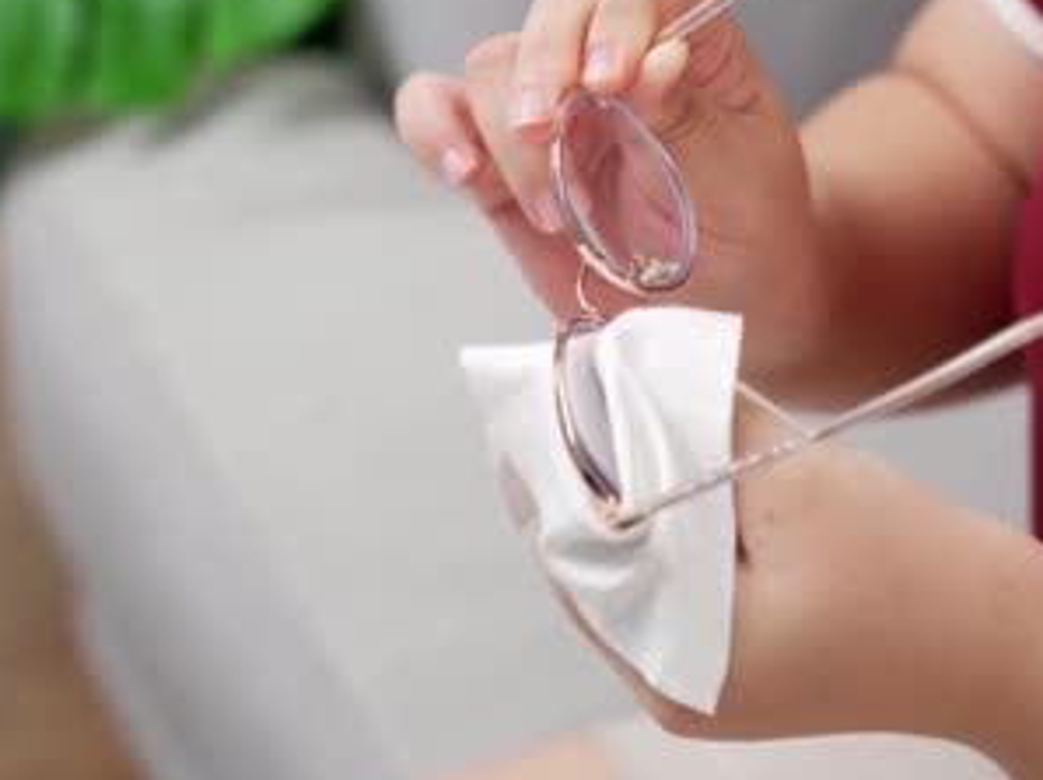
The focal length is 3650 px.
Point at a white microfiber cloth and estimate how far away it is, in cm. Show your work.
Location: (649, 459)
Endpoints: (593, 334), (684, 704)
Size in the image = √((684 - 593)² + (704 - 334)²) = 381 px
Physical size ≈ 7.3 cm
Depth = focal length · physical size / size in the image = 3650 · 7.3 / 381 = 69.9 cm
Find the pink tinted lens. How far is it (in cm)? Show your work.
Location: (624, 194)
Endpoints: (579, 92), (670, 288)
Size in the image = √((670 - 579)² + (288 - 92)²) = 216 px
Physical size ≈ 4.6 cm
Depth = focal length · physical size / size in the image = 3650 · 4.6 / 216 = 77.7 cm
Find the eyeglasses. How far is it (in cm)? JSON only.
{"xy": [663, 225], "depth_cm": 78.8}
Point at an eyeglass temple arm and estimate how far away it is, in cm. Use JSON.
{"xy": [953, 376], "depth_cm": 68.7}
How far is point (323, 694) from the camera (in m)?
1.06
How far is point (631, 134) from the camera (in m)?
0.77
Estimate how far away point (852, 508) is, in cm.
70.3
